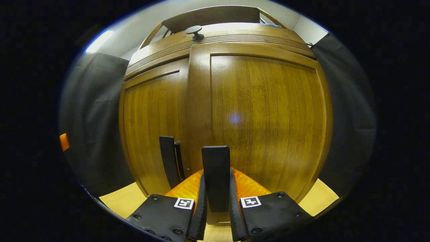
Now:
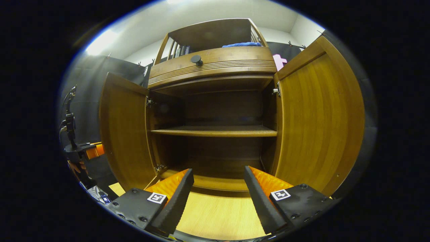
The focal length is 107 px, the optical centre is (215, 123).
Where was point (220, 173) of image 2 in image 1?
hidden
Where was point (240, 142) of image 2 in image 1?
hidden
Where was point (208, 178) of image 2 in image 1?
hidden
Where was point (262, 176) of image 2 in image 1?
on the gripper
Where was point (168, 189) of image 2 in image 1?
on the gripper
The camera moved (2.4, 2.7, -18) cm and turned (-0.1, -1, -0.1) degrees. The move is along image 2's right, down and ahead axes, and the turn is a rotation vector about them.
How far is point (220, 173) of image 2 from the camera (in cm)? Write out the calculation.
Match in image 1: hidden, so can't triangulate
Estimated depth ≈ 54.2 cm
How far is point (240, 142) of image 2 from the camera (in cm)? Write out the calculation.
Match in image 1: hidden, so can't triangulate
Estimated depth ≈ 72.0 cm
